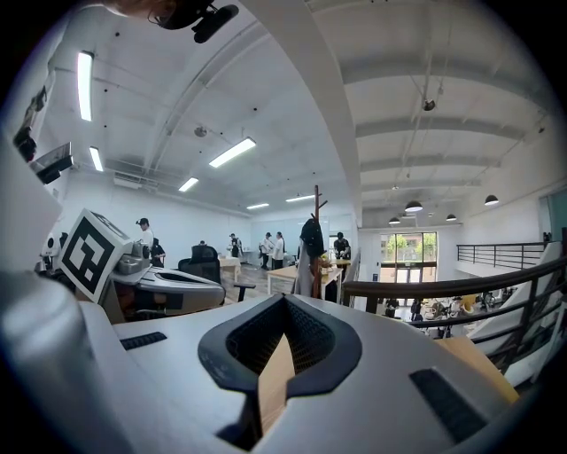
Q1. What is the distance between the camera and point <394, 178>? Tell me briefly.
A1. 3.71 metres, roughly.

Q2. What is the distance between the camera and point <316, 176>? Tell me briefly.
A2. 4.36 metres, roughly.

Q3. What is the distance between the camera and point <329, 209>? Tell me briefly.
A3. 5.04 metres, roughly.

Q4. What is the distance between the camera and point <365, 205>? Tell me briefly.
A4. 5.57 metres, roughly.

